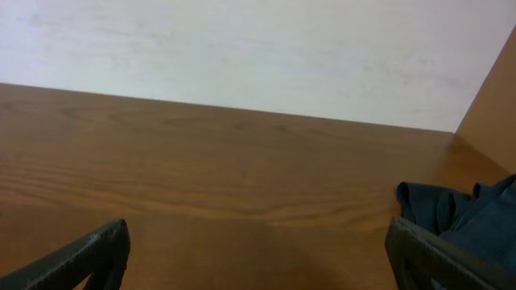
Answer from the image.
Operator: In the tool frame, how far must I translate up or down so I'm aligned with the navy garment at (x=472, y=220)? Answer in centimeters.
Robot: You'd move 14.2 cm down.
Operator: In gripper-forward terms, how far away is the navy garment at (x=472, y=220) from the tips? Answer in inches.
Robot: About 6.9 in.
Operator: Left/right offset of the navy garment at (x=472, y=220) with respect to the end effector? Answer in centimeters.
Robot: Close to 25.9 cm right.
